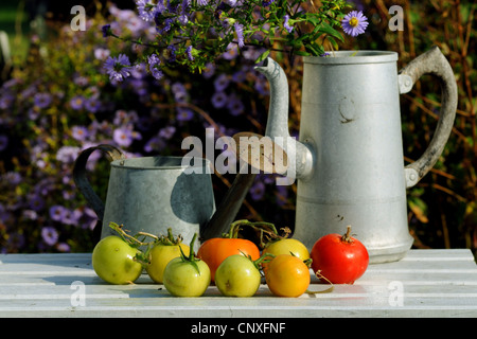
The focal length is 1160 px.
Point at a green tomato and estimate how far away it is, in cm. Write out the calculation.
Location: (116, 261)
Opposite edges: (98, 243), (135, 280)
Apparent size = √((135 − 98)² + (280 − 243)²) = 52 px
Physical size ≈ 6.4 cm
Distance from the camera = focal length × physical size ÷ apparent size = 1160 × 6.4 ÷ 52 = 142.8 cm
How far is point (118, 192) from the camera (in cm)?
149.6
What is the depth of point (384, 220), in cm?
152.3
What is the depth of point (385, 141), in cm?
151.8
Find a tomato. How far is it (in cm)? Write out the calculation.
Location: (187, 274)
Opposite edges: (177, 296), (196, 234)
Apparent size = √((196 − 177)² + (296 − 234)²) = 65 px
Physical size ≈ 7.4 cm
Distance from the camera = focal length × physical size ÷ apparent size = 1160 × 7.4 ÷ 65 = 132.1 cm
